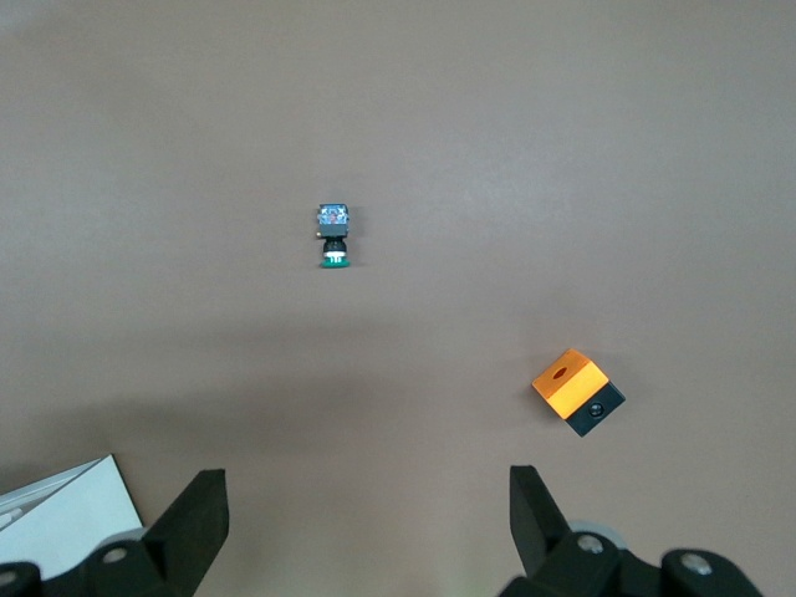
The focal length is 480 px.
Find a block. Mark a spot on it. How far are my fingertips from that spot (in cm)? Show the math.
Where the fingertips would meet: at (369, 475), depth: about 16.4 cm
Block: at (581, 394), depth: about 57.1 cm
Forward = object depth - fingertip depth = 57.1 - 16.4 = 40.7 cm
Right of the fingertips: about 22.5 cm
Down from the fingertips: about 5.3 cm
Total distance = sqrt(forward^2 + right^2 + down^2) = sqrt(40.7^2 + 22.5^2 + 5.3^2) = 46.8 cm
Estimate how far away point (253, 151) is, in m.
0.619
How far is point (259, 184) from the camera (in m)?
0.624
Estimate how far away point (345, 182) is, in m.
0.621
